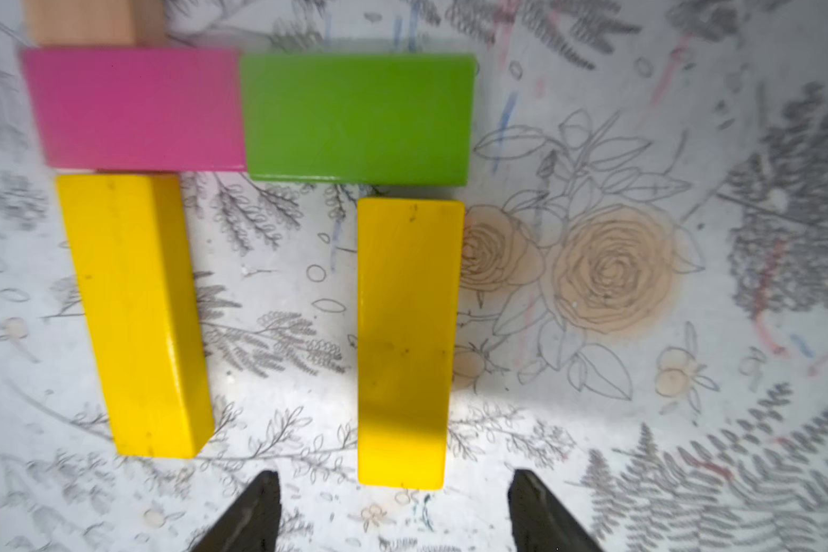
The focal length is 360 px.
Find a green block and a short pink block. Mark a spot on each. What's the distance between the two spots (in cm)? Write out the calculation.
Green block: at (345, 117), depth ≈ 9.5 cm
Short pink block: at (130, 108), depth ≈ 9.6 cm
Offset in the image plane ≈ 5.9 cm
Depth offset = 9.6 - 9.5 = 0.1 cm
Distance = √(offset in the image plane² + depth offset²) = √(5.9² + 0.1²) = 5.9 cm
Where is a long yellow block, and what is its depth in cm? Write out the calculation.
Location: (122, 210)
Opposite edges: (116, 174), (159, 456)
Size in the image = √((159 - 116)² + (456 - 174)²) = 285 px
True size ≈ 9.0 cm
Distance from the camera = focal length · true size / size in the image = 360 · 9.0 / 285 = 11.4 cm
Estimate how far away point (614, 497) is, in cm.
13.5
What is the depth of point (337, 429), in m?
0.136
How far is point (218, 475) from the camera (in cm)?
14.6
